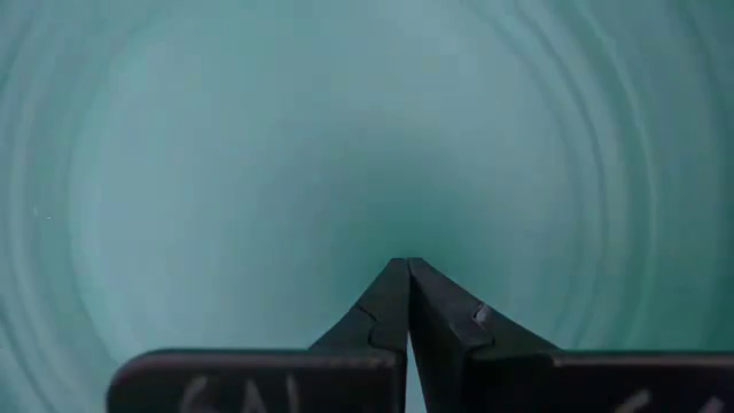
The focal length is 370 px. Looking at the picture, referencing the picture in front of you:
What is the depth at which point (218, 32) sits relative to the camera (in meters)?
0.116

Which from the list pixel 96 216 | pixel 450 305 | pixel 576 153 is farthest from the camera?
pixel 96 216

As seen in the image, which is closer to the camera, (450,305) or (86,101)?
(450,305)

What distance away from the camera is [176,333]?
0.128m

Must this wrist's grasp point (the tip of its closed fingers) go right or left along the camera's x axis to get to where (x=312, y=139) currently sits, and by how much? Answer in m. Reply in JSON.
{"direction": "left", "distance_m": 0.028}

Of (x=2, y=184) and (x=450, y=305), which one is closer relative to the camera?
(x=450, y=305)

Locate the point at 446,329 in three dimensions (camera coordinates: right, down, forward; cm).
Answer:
(1.4, 2.2, 6.7)

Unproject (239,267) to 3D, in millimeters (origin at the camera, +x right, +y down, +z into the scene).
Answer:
(-43, 19, 122)

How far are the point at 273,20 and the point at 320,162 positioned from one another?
4.6cm

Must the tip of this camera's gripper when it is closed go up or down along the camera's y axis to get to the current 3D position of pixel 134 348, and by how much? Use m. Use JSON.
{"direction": "down", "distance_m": 0.031}

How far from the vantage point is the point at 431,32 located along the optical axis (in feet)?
0.351

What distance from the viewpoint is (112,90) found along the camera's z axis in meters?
0.123

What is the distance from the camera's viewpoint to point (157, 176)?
0.123 m

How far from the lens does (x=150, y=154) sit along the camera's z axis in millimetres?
123

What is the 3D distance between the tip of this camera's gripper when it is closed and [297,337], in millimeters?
43

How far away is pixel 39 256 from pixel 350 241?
0.115 m

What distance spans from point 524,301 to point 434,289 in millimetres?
43

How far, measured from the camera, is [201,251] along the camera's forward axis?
0.404ft

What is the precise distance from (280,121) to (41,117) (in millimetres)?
87

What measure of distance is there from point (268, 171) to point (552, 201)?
0.086 metres

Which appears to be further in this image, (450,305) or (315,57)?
(315,57)

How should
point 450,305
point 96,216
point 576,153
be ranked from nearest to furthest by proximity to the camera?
point 450,305
point 576,153
point 96,216

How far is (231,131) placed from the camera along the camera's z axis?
0.388 feet

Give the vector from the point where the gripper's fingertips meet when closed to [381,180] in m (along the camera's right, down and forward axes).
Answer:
(-0.007, -0.027, 0.003)

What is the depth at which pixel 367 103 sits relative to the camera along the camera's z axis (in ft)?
0.365

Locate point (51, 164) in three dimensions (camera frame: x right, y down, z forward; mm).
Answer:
(-111, -16, 128)

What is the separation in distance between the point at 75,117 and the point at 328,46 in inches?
3.58
